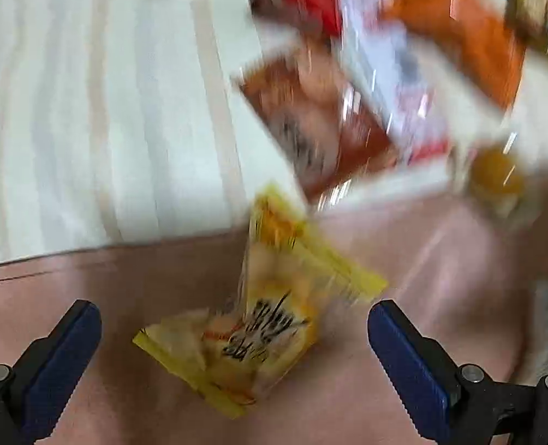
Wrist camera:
Q: What is the true 3D distance from the cream striped mat at [67, 108] to the spot at [353, 37]? I need it in centimetres. Round it. Say it as you would aloud.
A: eighteen centimetres
Q: Estimate how far from the lens the spot at [348, 102] is. I need it in centimetres. Round it. Say it as you would aloud.
A: seventeen centimetres
